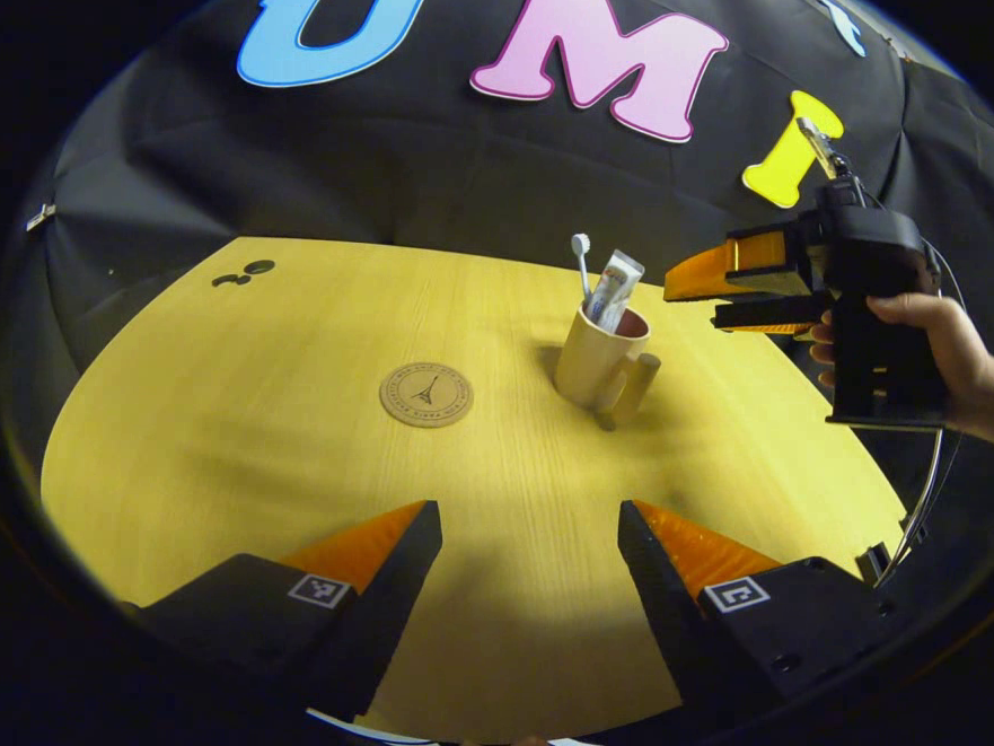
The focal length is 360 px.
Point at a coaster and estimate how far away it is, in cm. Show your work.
Position in the image: (428, 395)
Opposite edges: (380, 395), (472, 395)
Size in the image = 472 - 380 = 92 px
True size ≈ 8.8 cm
Depth = focal length × true size / size in the image = 360 × 8.8 / 92 = 34.4 cm
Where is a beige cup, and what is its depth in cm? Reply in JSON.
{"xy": [604, 367], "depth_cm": 33.8}
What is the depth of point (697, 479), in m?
0.302
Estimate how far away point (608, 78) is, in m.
0.376
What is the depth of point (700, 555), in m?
0.093
